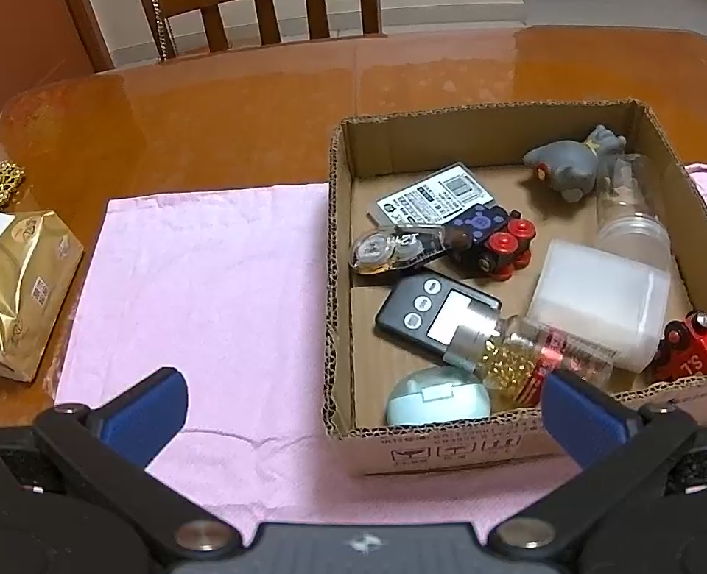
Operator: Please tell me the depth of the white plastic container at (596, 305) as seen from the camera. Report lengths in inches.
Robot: 11.8 in
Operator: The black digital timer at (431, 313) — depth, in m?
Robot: 0.346 m
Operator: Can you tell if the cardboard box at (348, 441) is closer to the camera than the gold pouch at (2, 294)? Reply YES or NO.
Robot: YES
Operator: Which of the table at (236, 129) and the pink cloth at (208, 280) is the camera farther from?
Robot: the table
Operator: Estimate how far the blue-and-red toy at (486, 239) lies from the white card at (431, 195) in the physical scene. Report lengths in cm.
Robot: 7.1 cm
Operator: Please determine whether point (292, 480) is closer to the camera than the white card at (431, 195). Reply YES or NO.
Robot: YES
